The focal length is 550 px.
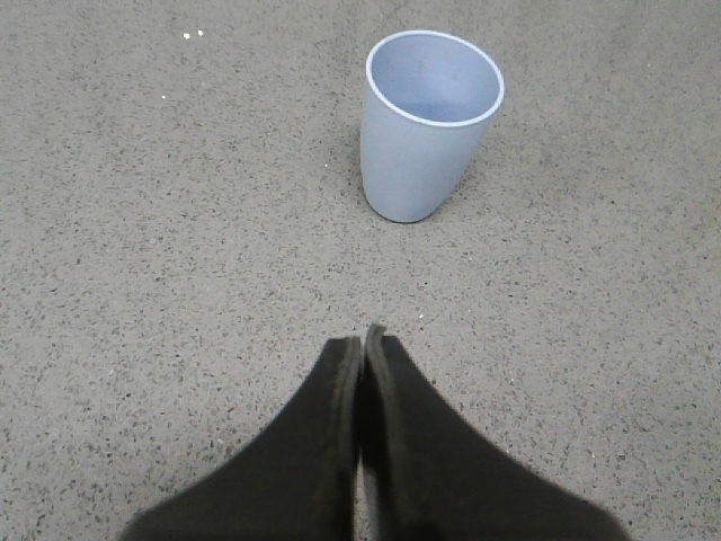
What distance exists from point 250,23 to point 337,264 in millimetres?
253

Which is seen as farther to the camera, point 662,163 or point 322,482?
point 662,163

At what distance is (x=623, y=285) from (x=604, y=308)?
0.025 meters

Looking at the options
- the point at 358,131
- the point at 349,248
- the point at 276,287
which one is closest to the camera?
the point at 276,287

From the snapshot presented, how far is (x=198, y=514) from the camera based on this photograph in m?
0.059

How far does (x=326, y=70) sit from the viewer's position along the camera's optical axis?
458 mm

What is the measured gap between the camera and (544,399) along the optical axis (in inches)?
12.64

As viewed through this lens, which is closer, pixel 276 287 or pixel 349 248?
pixel 276 287

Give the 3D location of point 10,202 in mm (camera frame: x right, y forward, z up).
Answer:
(-220, 350, 27)

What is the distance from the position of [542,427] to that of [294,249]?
181mm

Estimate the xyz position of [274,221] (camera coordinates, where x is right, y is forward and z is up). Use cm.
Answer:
(-5.8, 36.7, 1.6)

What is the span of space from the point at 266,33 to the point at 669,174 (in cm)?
35.0

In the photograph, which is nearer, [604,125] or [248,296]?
[248,296]

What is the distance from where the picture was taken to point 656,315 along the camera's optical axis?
0.363 m

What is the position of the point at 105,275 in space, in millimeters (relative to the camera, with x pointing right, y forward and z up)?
(-152, 330, -18)

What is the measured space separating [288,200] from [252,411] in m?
0.145

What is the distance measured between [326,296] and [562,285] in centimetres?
15.7

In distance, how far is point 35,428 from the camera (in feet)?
0.915

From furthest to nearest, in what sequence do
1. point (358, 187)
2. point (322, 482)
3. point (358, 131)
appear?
point (358, 131)
point (358, 187)
point (322, 482)

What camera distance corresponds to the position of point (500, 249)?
377 millimetres

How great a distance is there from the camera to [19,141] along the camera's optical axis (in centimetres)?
37.8

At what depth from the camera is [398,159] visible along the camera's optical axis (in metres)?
0.315

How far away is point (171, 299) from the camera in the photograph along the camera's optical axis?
32.7cm
